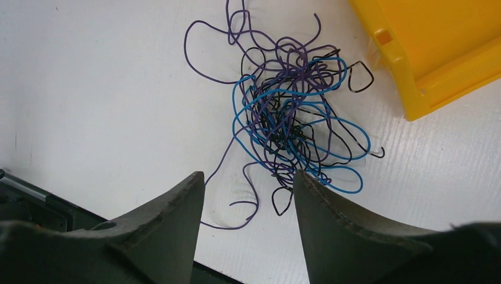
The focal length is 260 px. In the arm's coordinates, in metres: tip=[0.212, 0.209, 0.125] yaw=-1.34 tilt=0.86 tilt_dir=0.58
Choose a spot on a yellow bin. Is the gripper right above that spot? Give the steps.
Yellow bin: pixel (435, 36)
Where the gripper would land: (289, 154)
Offset right in the picture ≈ 0.116 m
Offset up in the picture ≈ 0.097 m
Picture right, in the arm's axes = (cos(yaw), sin(yaw)) = (cos(-1.34), sin(-1.34)) = (0.229, -0.973)
Picture up, in the arm's axes = (-sin(yaw), cos(yaw)) = (0.973, 0.229)
Move = offset right × picture right + offset up × picture up = 0.116 × (0.229, -0.973) + 0.097 × (0.973, 0.229) = (0.121, -0.091) m
Target = tip + move = (0.212, 0.209) + (0.121, -0.091) = (0.333, 0.118) m
Length of the move = √(0.121² + (-0.091)²) = 0.151 m
Lined up (within 0.02 m)? 0.151 ≥ 0.02, so no
